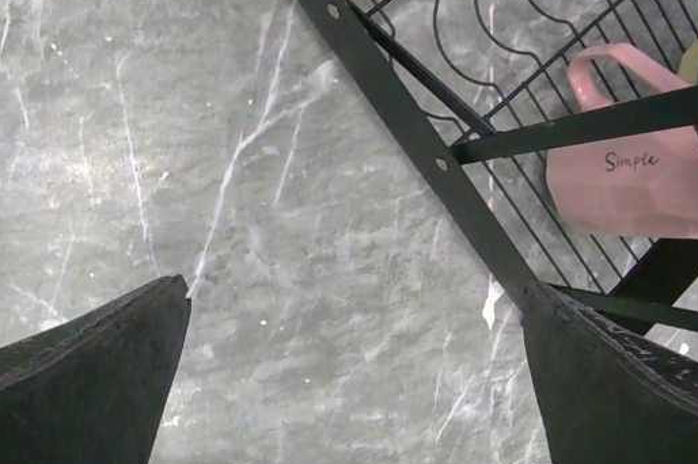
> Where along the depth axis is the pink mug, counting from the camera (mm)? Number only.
307
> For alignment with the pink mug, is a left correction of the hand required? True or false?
False
